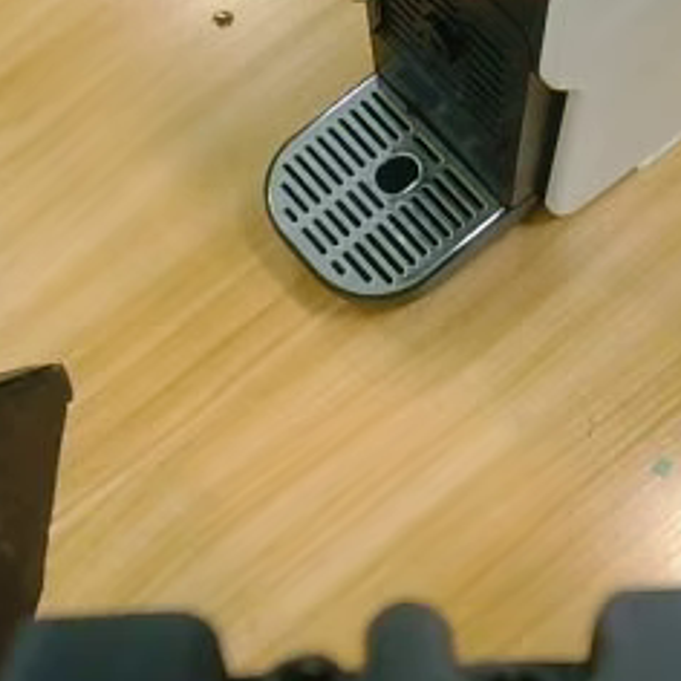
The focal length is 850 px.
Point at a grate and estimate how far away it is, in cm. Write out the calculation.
Location: (373, 200)
Endpoints: (309, 128), (437, 272)
Span in the image = √((437 − 309)² + (272 − 128)²) = 193 px
Real span ≈ 8.2 cm
Distance from the camera = focal length × real span ÷ span in the image = 850 × 8.2 ÷ 193 = 36.1 cm
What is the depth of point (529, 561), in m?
0.335
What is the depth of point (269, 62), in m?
0.391
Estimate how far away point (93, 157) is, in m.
0.385
